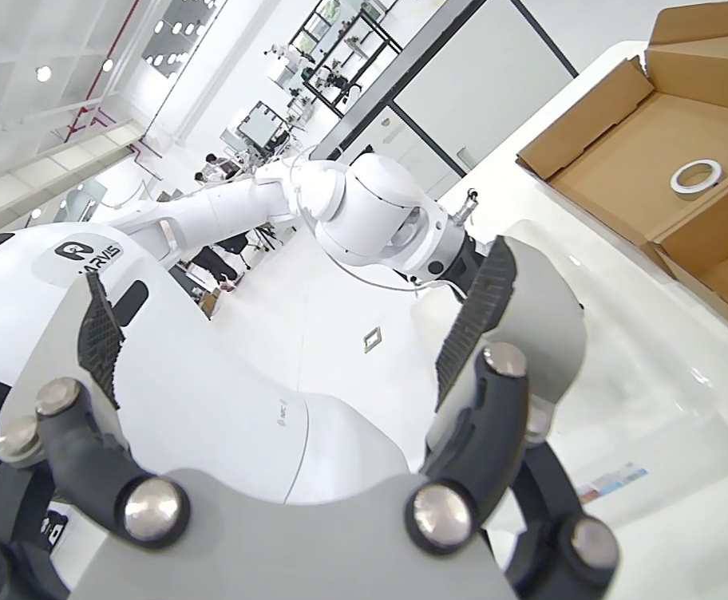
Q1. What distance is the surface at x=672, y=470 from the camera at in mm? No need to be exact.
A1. approximately 343 millimetres

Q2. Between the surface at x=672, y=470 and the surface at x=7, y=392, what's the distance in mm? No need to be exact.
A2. approximately 541 millimetres

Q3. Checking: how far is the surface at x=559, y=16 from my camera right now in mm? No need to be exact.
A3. approximately 2675 millimetres

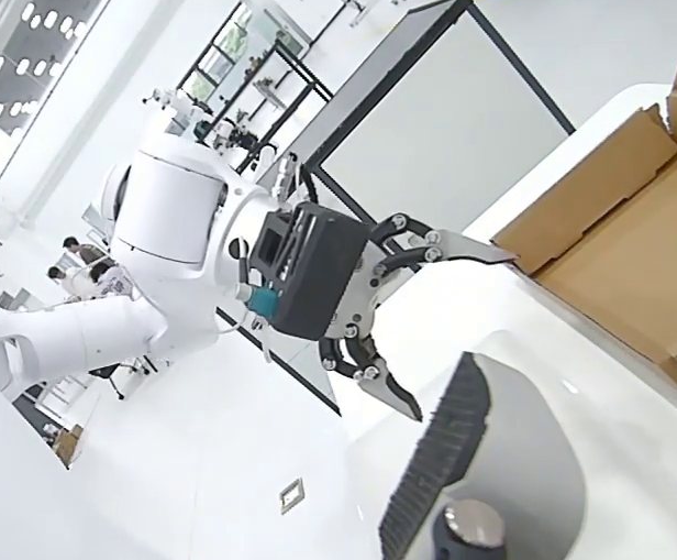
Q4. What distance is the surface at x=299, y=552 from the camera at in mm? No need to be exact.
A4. approximately 1675 millimetres

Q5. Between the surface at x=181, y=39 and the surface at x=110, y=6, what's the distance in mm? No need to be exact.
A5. approximately 790 millimetres

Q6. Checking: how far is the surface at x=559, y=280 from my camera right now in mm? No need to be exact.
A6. approximately 679 millimetres

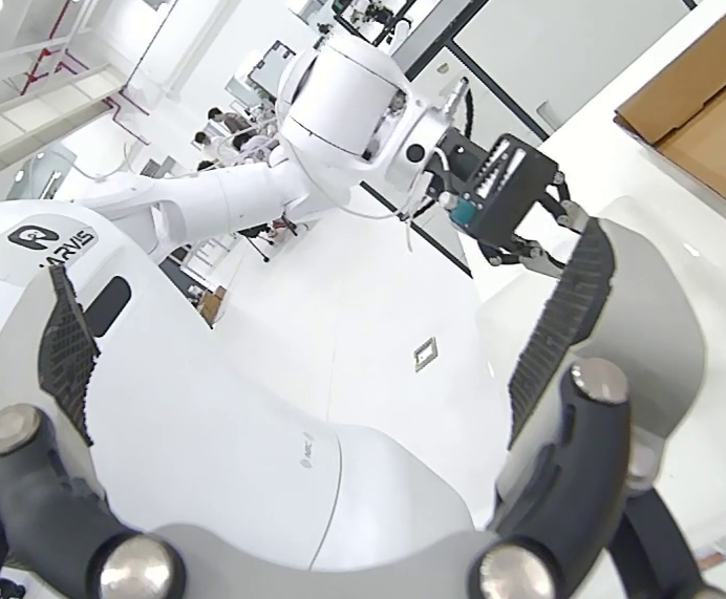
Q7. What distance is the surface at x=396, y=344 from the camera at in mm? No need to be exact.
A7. approximately 2452 millimetres

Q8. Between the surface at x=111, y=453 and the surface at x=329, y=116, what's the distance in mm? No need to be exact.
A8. approximately 300 millimetres

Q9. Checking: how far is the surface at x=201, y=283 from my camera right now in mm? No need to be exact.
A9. approximately 5047 millimetres

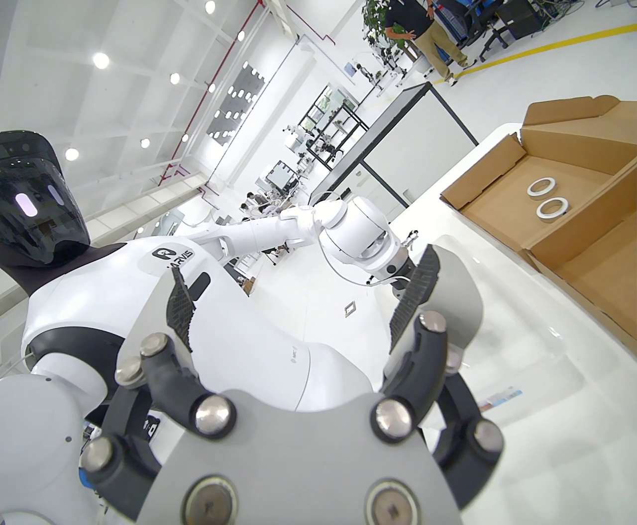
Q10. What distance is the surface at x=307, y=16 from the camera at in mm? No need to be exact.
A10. approximately 4686 millimetres

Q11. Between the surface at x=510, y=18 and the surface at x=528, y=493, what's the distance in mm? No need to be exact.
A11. approximately 4288 millimetres

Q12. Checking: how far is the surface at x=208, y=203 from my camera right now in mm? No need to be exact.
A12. approximately 5844 millimetres

